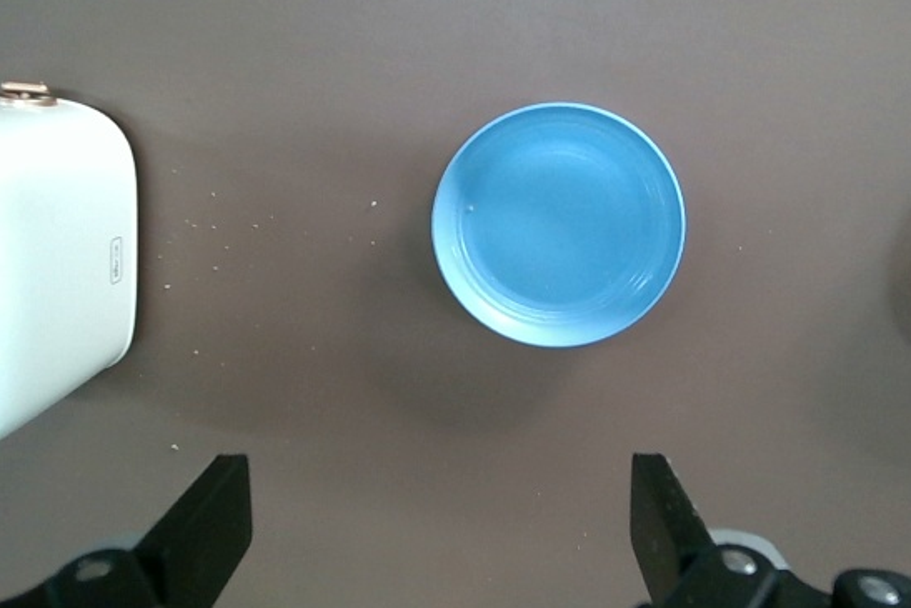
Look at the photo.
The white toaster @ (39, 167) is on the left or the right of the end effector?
left
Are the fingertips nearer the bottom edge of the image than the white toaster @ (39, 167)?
yes
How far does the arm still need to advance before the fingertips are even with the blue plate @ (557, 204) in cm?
about 36.4 cm
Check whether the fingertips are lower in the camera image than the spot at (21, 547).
no
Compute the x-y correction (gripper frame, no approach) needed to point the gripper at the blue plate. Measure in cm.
6.9 cm right, then 4.6 cm up
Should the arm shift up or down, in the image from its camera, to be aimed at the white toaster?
up
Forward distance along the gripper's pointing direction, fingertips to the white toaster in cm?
about 26.1 cm
